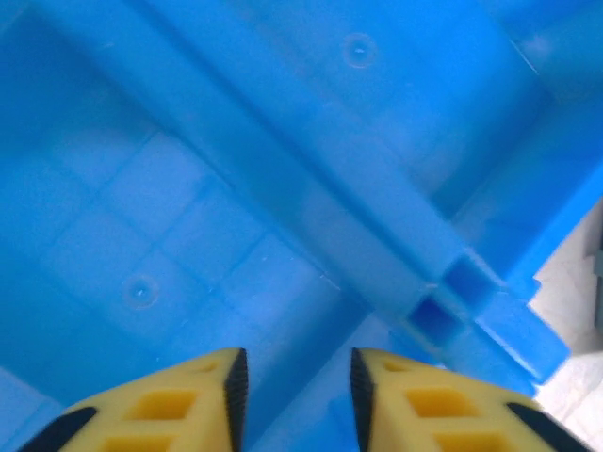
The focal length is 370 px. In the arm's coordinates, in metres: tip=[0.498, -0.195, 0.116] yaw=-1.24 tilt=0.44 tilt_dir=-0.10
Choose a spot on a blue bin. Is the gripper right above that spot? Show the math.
Blue bin: at (152, 237)
Spot straight below the gripper: (262, 290)
Error right in the picture ≈ -0.050 m
Error up in the picture ≈ 0.027 m
Picture right, in the arm's axes = (cos(yaw), sin(yaw)) = (cos(-1.24), sin(-1.24)) = (0.325, -0.946)
Picture up, in the arm's axes = (-sin(yaw), cos(yaw)) = (0.946, 0.325)
Move = error right * picture right + error up * picture up = -0.050 * (0.325, -0.946) + 0.027 * (0.946, 0.325) = (0.009, 0.056) m
New position = tip + move = (0.498, -0.195) + (0.009, 0.056) = (0.507, -0.139) m
Length of the move = sqrt(0.009^2 + 0.056^2) = 0.057 m
Lined up (within 0.02 m)? 0.057 >= 0.02, so no
